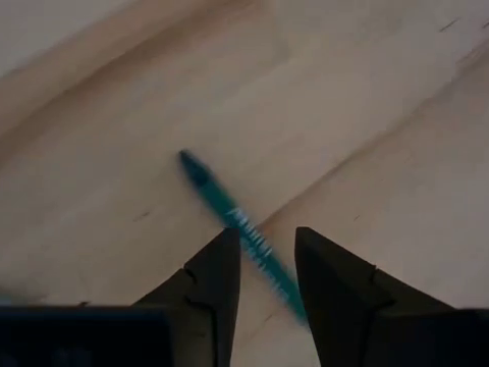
> What's the remaining forward stroke to the teal pen at x=231, y=214? [centimeters]
1.8 cm.
> Before grasping the teal pen at x=231, y=214, does the gripper need to go left? Yes or no?
Yes.
